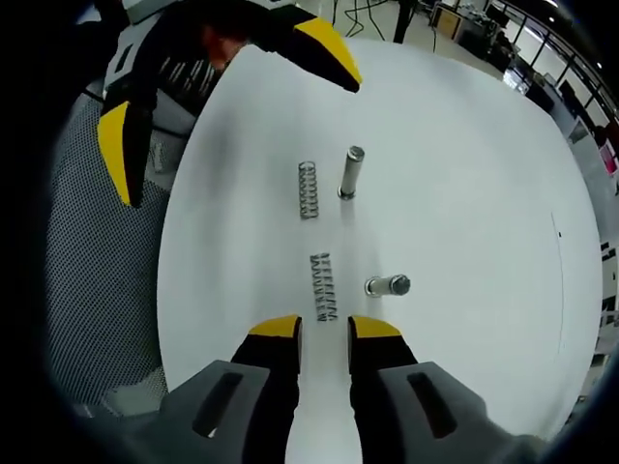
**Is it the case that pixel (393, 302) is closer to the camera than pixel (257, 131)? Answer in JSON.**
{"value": true}

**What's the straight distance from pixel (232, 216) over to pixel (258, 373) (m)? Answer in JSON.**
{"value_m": 0.146}

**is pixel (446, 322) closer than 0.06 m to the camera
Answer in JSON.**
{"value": false}

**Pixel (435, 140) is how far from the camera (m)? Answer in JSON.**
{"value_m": 0.204}

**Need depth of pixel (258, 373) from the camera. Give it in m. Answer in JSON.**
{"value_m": 0.056}

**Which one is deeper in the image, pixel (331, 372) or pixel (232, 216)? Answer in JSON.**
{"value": "pixel (232, 216)"}

